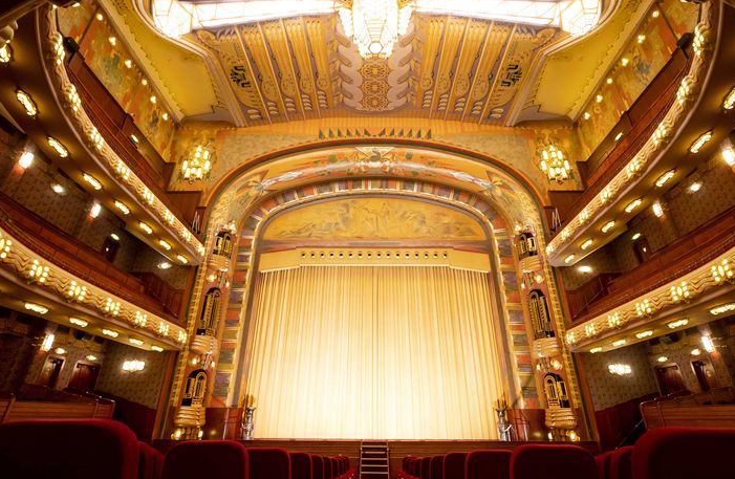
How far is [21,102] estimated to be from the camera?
668 centimetres

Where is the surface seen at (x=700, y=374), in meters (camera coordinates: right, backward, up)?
(8.90, -9.87, -3.61)

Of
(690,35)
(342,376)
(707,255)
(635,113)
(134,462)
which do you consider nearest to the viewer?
(134,462)

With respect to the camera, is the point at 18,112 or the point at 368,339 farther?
the point at 368,339

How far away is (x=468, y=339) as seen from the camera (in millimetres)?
13434

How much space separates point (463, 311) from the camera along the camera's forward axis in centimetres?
1381

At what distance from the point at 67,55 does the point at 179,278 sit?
6.47 meters

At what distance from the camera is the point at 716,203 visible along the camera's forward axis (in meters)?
8.99

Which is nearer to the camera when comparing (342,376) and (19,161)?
(19,161)

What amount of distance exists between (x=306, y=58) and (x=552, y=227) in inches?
355

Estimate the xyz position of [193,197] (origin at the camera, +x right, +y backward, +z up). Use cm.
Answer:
(-557, -1224, 135)

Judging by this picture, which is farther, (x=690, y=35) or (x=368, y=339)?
(x=368, y=339)

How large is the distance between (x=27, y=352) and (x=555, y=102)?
17002 mm

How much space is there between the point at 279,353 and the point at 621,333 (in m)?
10.4

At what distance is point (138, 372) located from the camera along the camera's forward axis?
1138 centimetres

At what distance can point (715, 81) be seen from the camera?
590cm

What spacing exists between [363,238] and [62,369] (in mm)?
9884

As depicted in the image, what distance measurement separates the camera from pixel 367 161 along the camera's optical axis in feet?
45.7

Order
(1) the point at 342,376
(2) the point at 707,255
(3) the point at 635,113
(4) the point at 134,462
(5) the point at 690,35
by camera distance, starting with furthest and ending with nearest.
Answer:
1. (1) the point at 342,376
2. (3) the point at 635,113
3. (5) the point at 690,35
4. (2) the point at 707,255
5. (4) the point at 134,462

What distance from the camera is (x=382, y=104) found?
509 inches

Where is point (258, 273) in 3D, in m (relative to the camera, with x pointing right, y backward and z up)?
(-3.98, -13.92, -1.22)

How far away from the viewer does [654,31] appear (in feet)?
31.1

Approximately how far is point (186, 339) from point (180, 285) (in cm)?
205
